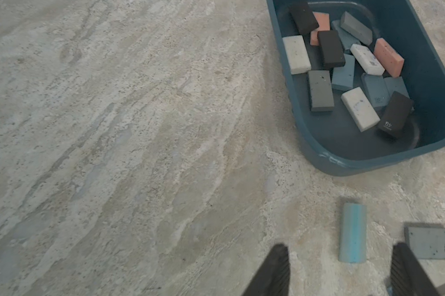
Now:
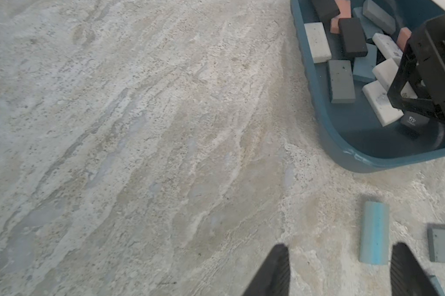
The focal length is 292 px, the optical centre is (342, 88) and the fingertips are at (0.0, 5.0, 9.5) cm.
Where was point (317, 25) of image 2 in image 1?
[297, 38]
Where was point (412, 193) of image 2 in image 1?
[389, 194]
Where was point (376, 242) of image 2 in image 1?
[354, 242]
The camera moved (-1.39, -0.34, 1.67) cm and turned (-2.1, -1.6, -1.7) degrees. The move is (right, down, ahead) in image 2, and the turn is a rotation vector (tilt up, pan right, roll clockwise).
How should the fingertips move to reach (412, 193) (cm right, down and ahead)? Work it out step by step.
Same point in image 1: (389, 194)
Lens distortion: small
With the camera's turn undone = (389, 194) rotated by (2.1, 1.6, 1.7) degrees = (394, 184)
Disparity in x = 394 - 412 = -18 px
Pixels from centre = 394 - 342 = 52 px
Depth = (focal length * move right - pixels from centre * move ahead) / disparity = (292 * (-1.39) - 52 * 1.67) / (-18) = (-405.88 - 86.84) / (-18) = -492.72 / (-18) = 27.4 cm
Right of the camera: about 6.6 cm
Down from the camera: about 9.2 cm
From the fingertips = (right, down, depth) - fingertips = (6.6, 9.2, 27.4) - (0.0, 5.0, 9.5) = (6.6, 4.2, 17.9) cm
Between the fingers? no
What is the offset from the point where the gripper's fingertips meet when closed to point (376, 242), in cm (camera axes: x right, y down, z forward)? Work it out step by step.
Same point in image 1: (354, 242)
Lens distortion: small
With the camera's turn undone = (354, 242) rotated by (2.1, 1.6, 1.7) degrees = (358, 229)
Disparity in x = 358 - 376 = -18 px
Pixels from centre = 358 - 342 = 16 px
Depth = (focal length * move right - pixels from centre * move ahead) / disparity = (292 * (-1.39) - 16 * 1.67) / (-18) = (-405.88 - 26.72) / (-18) = -432.6 / (-18) = 24.0 cm
Right of the camera: about 2.8 cm
Down from the camera: about 11.9 cm
From the fingertips = (right, down, depth) - fingertips = (2.8, 11.9, 24.0) - (0.0, 5.0, 9.5) = (2.8, 6.9, 14.5) cm
Between the fingers? no
